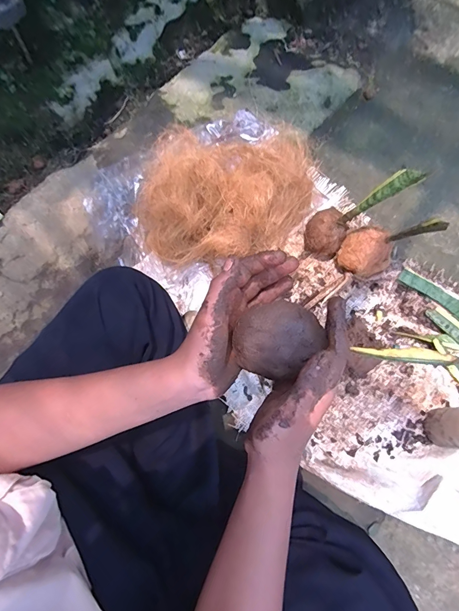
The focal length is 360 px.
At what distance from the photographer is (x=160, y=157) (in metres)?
0.749

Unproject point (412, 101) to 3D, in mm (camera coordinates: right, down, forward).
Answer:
(434, -483, 873)

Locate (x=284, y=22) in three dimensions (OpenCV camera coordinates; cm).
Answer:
(14.1, -72.8, 95.4)

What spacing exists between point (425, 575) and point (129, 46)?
134.7 cm

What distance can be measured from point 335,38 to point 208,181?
0.642 meters

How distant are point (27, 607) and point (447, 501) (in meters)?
0.609

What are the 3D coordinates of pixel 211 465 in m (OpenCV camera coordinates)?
(-0.026, 0.226, 0.497)

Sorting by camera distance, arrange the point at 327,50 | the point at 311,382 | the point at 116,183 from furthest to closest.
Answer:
the point at 327,50
the point at 116,183
the point at 311,382

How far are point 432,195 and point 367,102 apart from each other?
28.2cm

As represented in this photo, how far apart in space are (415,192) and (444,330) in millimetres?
309

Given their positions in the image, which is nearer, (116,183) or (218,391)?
(218,391)

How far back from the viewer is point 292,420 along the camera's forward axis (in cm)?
27.5

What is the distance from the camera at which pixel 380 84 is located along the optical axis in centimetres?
89.6

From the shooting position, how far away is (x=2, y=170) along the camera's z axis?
89.1 cm

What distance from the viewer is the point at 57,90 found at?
901 millimetres

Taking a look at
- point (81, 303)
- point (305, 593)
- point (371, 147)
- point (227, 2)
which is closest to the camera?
point (305, 593)

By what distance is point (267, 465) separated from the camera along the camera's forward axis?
11.42 inches

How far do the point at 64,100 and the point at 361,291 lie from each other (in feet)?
2.774

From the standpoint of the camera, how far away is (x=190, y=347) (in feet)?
0.993

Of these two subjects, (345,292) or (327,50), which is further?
(327,50)

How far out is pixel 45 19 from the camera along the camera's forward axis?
96.7 cm

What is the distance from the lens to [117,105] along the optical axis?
3.244 feet

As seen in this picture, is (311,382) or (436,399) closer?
(311,382)
